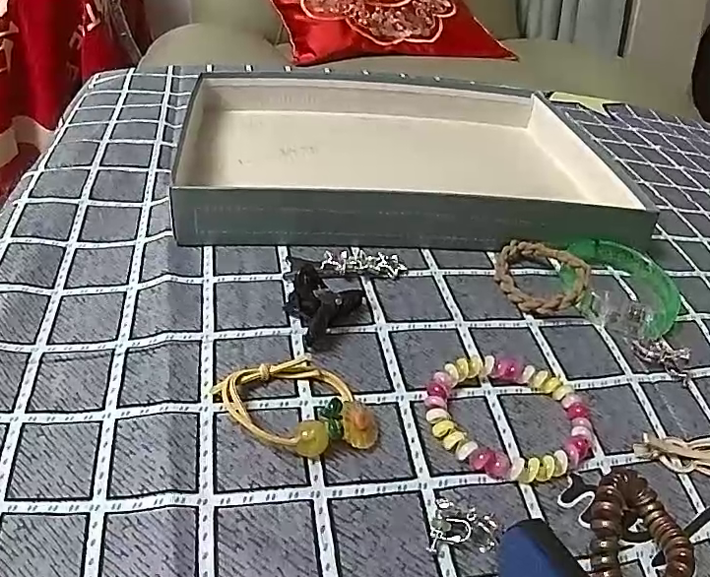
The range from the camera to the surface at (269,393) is 23.9 cm.
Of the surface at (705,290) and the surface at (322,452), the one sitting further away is the surface at (705,290).
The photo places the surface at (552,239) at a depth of 34.4 cm.
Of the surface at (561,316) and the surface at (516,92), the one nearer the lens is the surface at (561,316).
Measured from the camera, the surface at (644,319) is 31.0 cm away.
